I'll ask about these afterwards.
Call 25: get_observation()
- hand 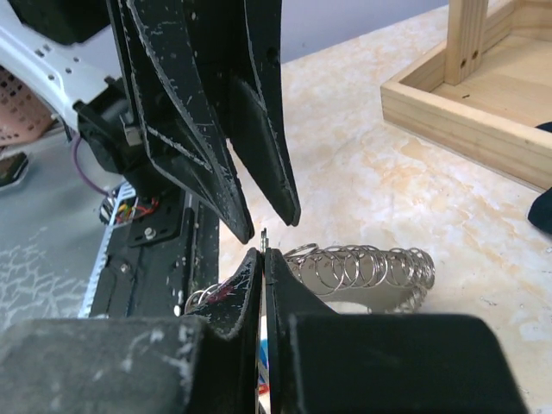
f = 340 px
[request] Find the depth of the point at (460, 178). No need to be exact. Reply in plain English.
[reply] Looks like 0.34 meters.
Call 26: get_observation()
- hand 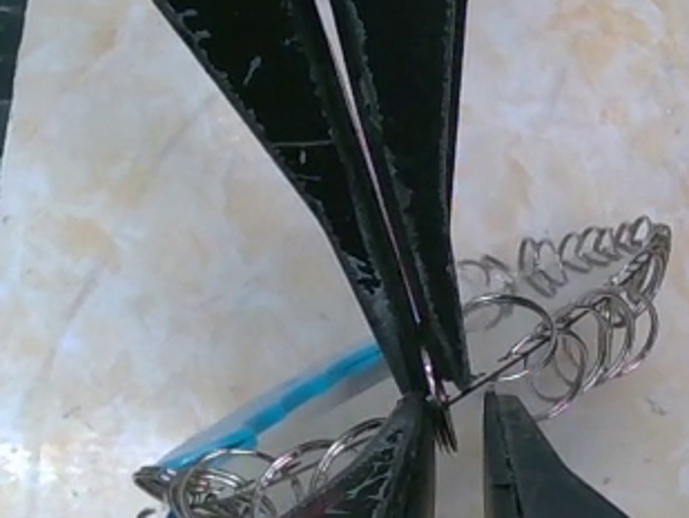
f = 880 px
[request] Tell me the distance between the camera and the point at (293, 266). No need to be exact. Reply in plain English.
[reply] 0.31 meters from the camera.
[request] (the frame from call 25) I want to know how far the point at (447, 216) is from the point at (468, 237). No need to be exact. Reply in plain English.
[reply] roughly 0.03 meters
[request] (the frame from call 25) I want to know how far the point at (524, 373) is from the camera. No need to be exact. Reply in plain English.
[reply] Approximately 0.22 meters.
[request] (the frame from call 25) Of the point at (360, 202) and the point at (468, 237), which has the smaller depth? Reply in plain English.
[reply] The point at (468, 237) is closer to the camera.
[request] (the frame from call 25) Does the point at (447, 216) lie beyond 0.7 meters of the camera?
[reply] nope
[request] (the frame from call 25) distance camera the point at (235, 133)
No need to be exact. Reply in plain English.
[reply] That's 0.19 meters.
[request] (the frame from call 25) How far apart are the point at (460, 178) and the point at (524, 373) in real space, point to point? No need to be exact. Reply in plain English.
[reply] Best guess: 0.19 meters.
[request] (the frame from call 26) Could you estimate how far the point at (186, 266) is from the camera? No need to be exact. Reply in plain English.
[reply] 0.31 meters from the camera.
